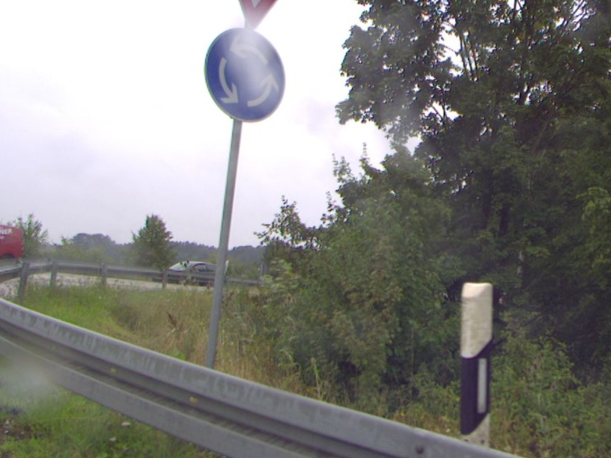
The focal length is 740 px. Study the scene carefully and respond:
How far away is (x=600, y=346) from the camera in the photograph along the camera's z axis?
14403 millimetres

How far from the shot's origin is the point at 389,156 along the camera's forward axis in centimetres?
1208

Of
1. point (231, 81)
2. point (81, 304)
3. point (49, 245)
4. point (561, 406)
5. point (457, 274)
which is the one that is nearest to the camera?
point (231, 81)

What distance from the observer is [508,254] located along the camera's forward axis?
14.2 metres

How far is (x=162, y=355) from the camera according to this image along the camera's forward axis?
37.5ft

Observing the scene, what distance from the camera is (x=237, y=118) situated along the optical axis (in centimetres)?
507

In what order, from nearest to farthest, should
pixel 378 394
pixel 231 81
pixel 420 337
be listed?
1. pixel 231 81
2. pixel 378 394
3. pixel 420 337

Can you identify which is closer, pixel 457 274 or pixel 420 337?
pixel 420 337

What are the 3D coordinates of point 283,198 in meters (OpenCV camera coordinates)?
(-0.39, -0.56, 14.64)

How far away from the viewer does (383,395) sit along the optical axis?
7998mm

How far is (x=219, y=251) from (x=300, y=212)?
44957mm

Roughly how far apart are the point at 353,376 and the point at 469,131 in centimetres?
877

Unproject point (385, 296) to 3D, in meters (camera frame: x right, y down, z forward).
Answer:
(0.91, 0.73, 8.22)

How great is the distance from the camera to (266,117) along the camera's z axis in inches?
204

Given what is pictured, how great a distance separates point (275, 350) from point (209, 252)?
1962 inches

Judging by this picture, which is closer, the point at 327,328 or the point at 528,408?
the point at 528,408

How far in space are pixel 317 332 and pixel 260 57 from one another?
4280 millimetres

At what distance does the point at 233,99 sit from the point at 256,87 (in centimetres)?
20

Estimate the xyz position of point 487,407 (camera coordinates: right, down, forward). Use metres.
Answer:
(1.90, 1.81, 7.53)

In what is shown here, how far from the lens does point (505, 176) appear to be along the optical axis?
15.4 m

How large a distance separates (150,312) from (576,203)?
9614 millimetres

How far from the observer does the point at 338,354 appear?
8837 mm

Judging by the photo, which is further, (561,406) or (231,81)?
(561,406)
